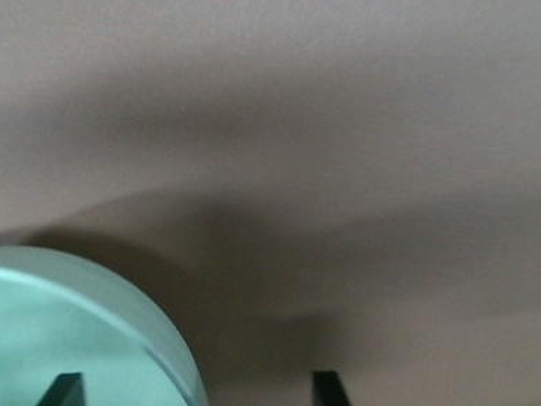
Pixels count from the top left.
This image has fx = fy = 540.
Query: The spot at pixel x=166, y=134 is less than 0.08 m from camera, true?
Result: no
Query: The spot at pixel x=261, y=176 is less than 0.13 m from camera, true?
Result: no
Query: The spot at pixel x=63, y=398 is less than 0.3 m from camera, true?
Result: yes
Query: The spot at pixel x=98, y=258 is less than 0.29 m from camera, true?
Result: yes
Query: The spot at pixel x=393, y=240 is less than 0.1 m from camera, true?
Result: no
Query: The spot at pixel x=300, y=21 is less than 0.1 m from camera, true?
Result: no
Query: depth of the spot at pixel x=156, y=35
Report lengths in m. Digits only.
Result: 0.170
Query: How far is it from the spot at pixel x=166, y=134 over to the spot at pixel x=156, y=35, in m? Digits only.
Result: 0.032
